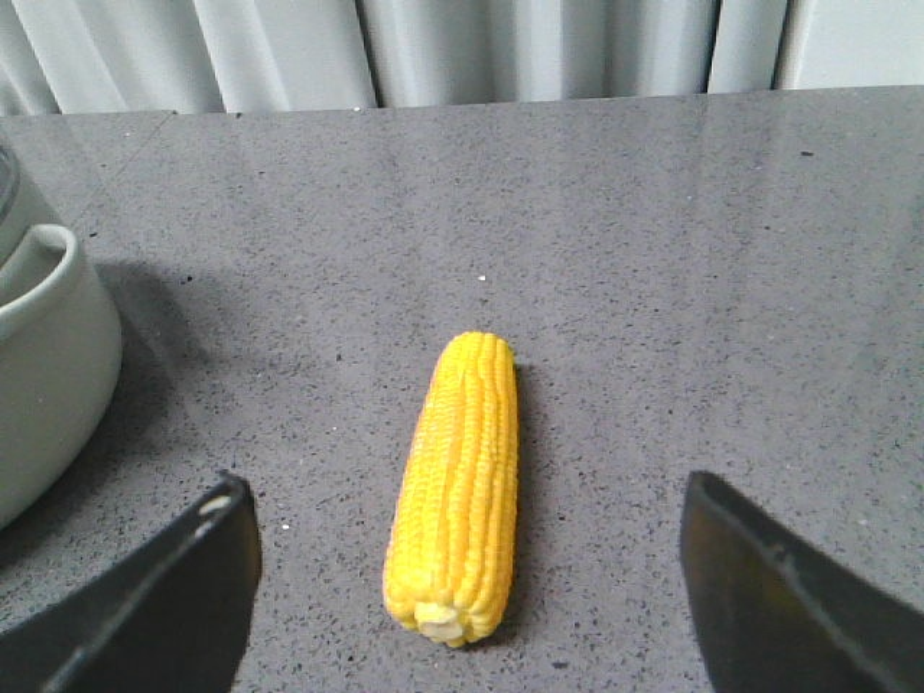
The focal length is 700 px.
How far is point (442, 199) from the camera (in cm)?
54.3
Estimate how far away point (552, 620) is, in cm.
29.7
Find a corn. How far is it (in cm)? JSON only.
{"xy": [448, 576], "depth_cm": 26.7}
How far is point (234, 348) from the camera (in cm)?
44.3
